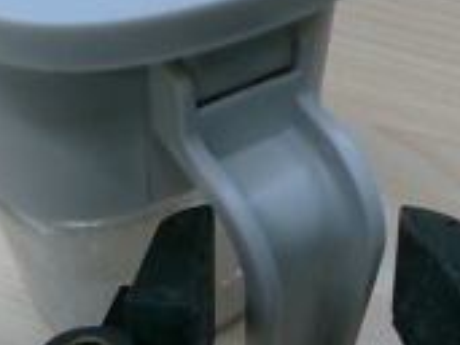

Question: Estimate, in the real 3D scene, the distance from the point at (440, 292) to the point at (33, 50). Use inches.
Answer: 2.5 in

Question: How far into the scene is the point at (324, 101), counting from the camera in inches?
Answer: 8.9 in

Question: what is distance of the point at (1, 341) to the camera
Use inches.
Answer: 6.3 in

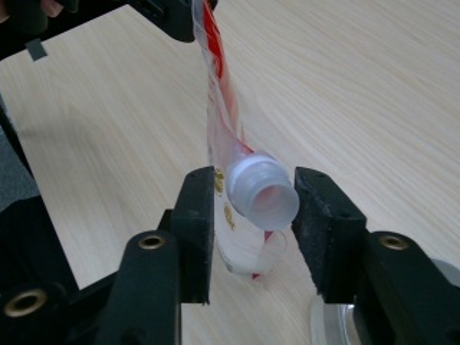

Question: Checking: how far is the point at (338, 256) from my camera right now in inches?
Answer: 2.9 in

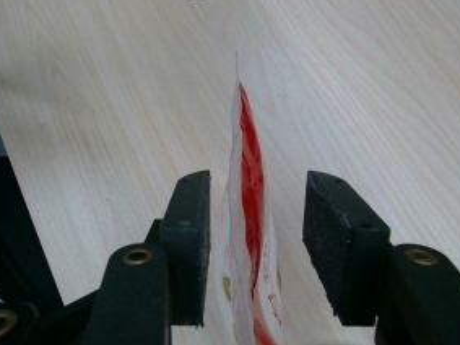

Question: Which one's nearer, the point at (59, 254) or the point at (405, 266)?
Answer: the point at (405, 266)

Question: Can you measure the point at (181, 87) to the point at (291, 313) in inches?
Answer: 9.0 in

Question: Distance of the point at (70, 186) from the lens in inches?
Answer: 12.5 in

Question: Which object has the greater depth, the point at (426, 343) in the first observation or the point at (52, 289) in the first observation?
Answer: the point at (52, 289) in the first observation

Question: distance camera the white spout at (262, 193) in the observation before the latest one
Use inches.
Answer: 3.2 in

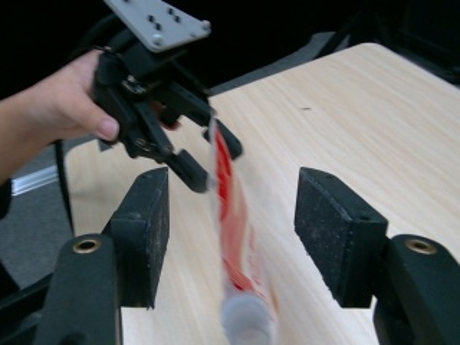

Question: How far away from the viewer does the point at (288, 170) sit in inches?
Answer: 16.7 in

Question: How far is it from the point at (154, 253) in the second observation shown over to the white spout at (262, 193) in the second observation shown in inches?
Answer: 1.2 in

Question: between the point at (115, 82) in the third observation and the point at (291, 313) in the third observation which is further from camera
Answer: the point at (115, 82) in the third observation

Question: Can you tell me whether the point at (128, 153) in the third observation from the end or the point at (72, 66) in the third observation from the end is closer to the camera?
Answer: the point at (128, 153) in the third observation from the end

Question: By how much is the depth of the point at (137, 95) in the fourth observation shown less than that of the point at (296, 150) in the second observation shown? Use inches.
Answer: 3.7 in

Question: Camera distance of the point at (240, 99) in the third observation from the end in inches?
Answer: 14.7 in

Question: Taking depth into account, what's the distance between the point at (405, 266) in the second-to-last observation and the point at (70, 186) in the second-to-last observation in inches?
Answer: 12.1 in

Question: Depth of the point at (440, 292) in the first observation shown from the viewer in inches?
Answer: 3.1 in

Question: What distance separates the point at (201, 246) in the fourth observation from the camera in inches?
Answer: 14.2 in

